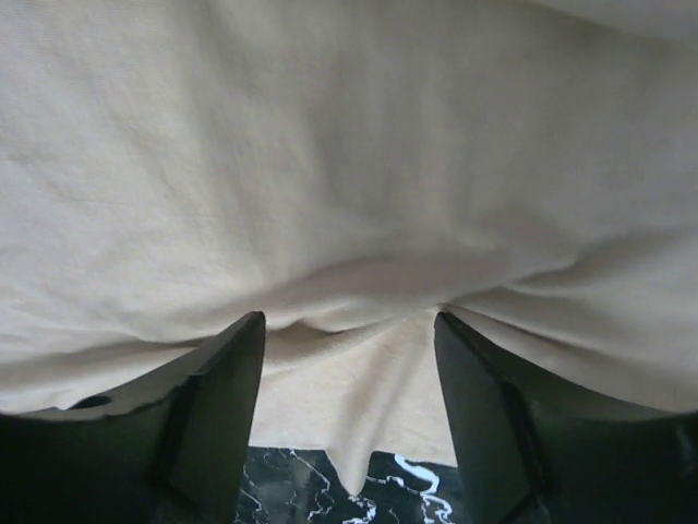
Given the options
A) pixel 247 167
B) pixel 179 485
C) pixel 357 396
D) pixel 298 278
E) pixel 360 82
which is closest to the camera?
pixel 179 485

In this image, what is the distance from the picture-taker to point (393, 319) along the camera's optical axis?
165 millimetres

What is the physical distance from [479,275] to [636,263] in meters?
0.047

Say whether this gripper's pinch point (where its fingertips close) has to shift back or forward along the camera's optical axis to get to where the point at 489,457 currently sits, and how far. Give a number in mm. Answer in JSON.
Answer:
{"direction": "back", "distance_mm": 56}

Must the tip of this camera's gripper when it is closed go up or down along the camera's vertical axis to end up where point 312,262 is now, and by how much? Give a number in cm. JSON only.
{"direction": "up", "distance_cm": 2.1}

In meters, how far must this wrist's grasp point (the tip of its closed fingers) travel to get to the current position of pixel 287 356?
0.052

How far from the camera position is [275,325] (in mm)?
183

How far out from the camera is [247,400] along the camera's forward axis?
12.5 centimetres

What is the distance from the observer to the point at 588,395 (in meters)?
0.078

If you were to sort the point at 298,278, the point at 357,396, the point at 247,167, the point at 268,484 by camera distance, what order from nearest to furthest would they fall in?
the point at 247,167, the point at 298,278, the point at 357,396, the point at 268,484

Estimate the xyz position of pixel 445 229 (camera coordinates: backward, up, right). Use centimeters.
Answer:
(-13.6, 1.2, 2.9)

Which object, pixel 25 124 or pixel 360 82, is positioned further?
pixel 25 124

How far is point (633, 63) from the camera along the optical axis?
0.098m

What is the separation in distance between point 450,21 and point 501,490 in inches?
4.10

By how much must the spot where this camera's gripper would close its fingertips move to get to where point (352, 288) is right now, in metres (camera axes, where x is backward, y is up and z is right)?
(-0.010, 0.011, 0.002)

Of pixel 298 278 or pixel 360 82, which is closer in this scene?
pixel 360 82

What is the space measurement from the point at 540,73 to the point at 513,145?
19 mm

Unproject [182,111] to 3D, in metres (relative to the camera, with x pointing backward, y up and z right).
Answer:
(-0.127, 0.046, -0.051)

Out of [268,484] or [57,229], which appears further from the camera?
[268,484]

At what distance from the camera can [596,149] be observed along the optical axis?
11.2 cm

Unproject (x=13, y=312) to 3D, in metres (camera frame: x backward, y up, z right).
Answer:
(-0.217, -0.024, -0.175)

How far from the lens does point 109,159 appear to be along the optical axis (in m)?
0.143

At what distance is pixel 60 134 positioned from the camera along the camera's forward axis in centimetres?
14.0

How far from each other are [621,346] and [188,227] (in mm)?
164

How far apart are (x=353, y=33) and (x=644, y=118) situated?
75mm

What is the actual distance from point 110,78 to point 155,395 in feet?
0.321

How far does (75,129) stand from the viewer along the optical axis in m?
0.138
